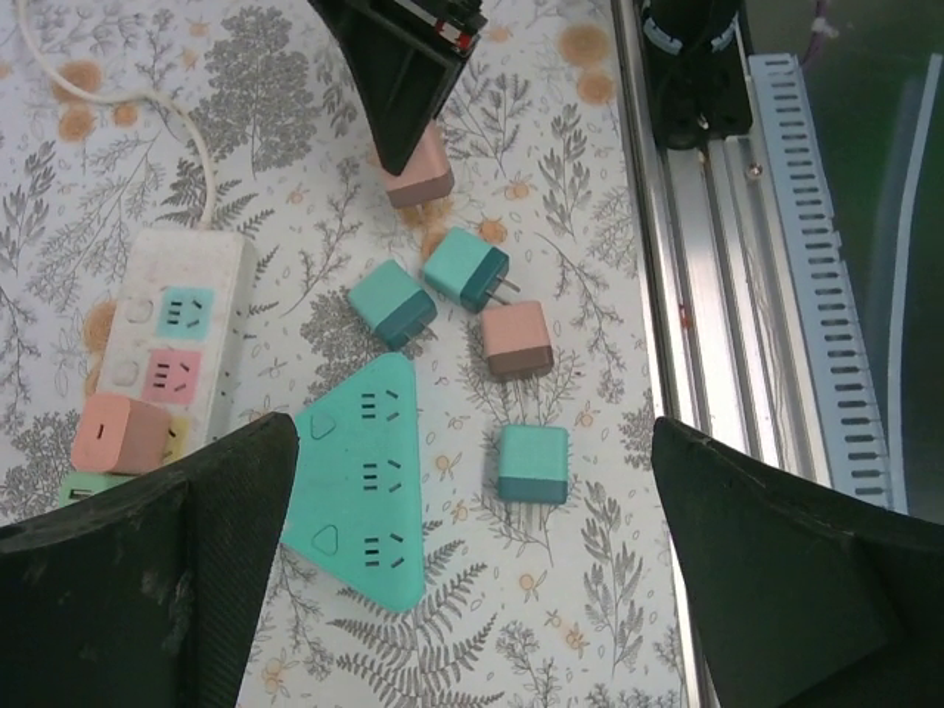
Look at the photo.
Query: Judging by the camera image, is 'the gripper is not to the left of the white power strip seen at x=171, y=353' false or true?
Result: true
Query: To slide the teal triangular socket block seen at x=356, y=508 away from the white power strip, which way should I push it, left or right, from the camera's view?
Result: right
Query: Suppose the teal triangular socket block seen at x=356, y=508 were carried across to the other side of the gripper. Would the gripper then be to the left of it, as the camera sees it?
Result: yes
